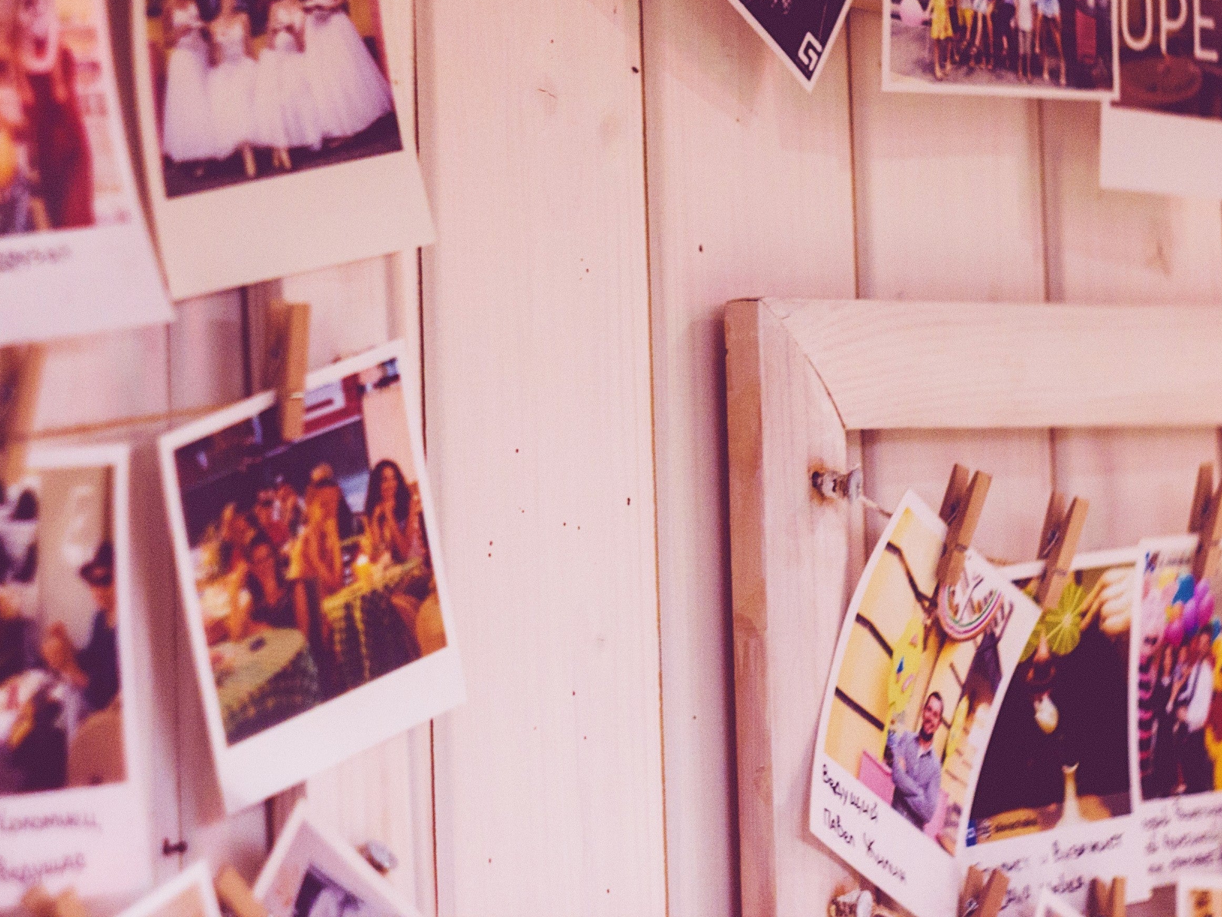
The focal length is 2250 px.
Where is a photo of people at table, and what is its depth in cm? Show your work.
Position in the image: (310, 551)
Opposite edges: (274, 724), (342, 378)
Span in pixels = sqrt((342 - 274)**2 + (724 - 378)**2) = 353 px
Real span ~ 8.9 cm
Distance = focal length * real span / span in pixels = 2250 * 8.9 / 353 = 56.7 cm
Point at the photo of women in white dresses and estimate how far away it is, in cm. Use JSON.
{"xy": [262, 25], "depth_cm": 57.0}
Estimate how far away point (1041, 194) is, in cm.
74.4
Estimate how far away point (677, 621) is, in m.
0.644
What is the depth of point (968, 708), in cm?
68.6
